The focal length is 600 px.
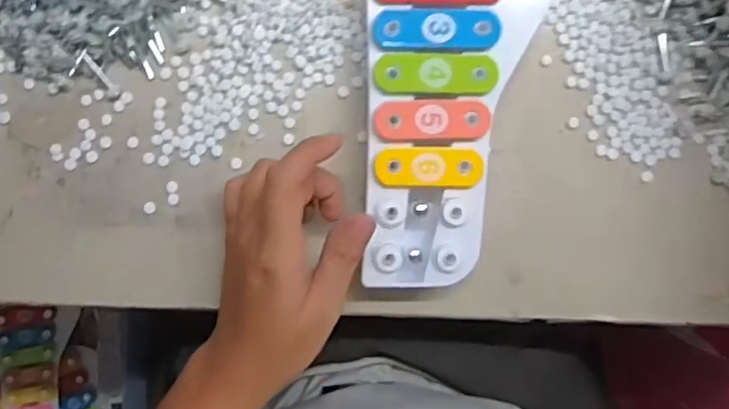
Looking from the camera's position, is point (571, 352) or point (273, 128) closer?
point (273, 128)

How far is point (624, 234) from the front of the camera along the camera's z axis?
427mm

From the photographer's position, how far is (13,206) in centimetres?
36.4

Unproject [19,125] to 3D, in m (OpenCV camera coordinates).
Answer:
(-0.226, -0.051, 0.360)

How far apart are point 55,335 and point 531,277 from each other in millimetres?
666

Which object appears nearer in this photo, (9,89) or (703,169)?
(9,89)

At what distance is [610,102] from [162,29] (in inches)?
11.79

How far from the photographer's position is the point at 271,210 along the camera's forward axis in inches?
12.39

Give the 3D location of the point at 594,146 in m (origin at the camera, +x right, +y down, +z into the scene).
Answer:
(0.149, -0.040, 0.419)

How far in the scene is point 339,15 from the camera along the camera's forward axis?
0.38 metres

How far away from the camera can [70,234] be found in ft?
1.22

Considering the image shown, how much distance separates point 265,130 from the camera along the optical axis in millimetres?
382

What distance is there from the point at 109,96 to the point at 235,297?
0.15 metres

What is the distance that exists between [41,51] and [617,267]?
0.40 meters

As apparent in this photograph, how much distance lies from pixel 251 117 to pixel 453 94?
128 millimetres

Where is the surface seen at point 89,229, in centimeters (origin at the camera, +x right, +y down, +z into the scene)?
(-18.1, 1.7, 37.3)

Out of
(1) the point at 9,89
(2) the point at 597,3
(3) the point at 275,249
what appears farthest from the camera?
(2) the point at 597,3

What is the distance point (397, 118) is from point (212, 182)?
0.414 feet

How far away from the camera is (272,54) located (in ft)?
1.25

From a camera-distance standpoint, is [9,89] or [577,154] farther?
[577,154]

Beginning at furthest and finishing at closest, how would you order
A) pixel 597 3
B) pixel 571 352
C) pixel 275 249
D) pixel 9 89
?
1. pixel 571 352
2. pixel 597 3
3. pixel 9 89
4. pixel 275 249

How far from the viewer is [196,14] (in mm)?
369

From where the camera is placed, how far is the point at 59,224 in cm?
37.0
